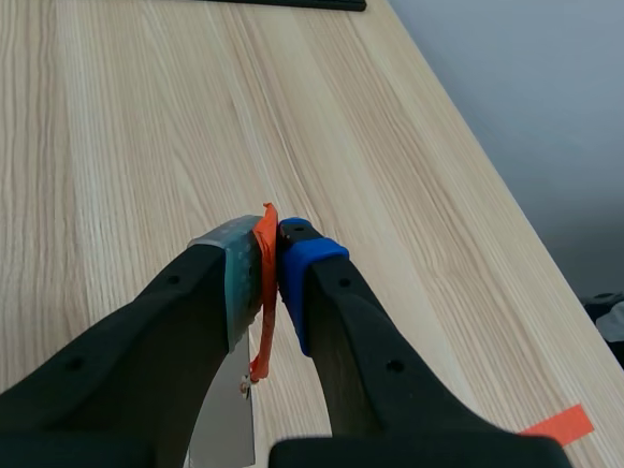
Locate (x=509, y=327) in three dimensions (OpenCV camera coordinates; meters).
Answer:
(0.163, 0.078, 0.347)

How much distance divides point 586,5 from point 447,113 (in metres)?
0.271

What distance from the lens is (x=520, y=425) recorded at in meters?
0.307

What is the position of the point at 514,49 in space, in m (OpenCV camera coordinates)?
(0.299, -0.271, 0.605)

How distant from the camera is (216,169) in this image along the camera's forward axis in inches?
13.77

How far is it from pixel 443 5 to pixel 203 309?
0.652m

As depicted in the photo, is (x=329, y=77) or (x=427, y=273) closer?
(x=427, y=273)

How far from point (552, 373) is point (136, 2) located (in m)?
0.518

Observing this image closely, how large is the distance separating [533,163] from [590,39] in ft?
0.738

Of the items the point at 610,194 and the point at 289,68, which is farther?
the point at 610,194

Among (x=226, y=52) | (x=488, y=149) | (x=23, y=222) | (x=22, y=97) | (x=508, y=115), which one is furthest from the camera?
(x=488, y=149)

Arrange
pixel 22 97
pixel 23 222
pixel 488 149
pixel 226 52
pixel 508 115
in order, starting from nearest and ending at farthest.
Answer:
pixel 23 222 → pixel 22 97 → pixel 226 52 → pixel 508 115 → pixel 488 149

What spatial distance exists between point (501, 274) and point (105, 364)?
368 millimetres

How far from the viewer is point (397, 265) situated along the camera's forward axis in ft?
1.144

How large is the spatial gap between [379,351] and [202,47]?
419 mm

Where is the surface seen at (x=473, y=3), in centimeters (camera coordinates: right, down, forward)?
(22.8, -32.7, 58.1)

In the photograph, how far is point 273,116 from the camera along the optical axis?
0.394 m

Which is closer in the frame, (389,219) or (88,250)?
(88,250)

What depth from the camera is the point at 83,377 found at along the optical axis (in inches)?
2.38

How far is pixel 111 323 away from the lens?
0.072 m

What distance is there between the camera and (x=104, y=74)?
0.368 meters

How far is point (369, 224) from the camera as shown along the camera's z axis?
14.25 inches

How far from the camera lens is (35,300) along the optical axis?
267 millimetres
